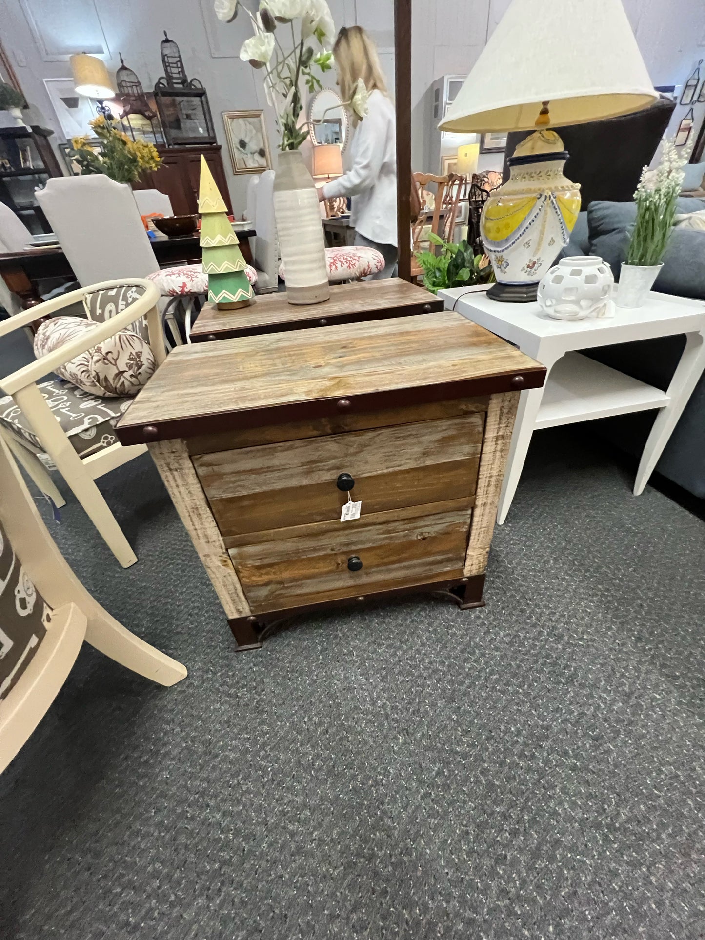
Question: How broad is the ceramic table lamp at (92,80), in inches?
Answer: 11.7

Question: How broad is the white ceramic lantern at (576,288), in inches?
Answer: 6.8

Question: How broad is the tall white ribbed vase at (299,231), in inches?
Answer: 4.8

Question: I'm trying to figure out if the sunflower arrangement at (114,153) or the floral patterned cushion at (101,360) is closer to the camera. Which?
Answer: floral patterned cushion

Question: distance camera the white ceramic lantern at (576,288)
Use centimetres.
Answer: 133.1

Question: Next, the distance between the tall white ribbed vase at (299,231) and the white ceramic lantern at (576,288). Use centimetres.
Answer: 77.1

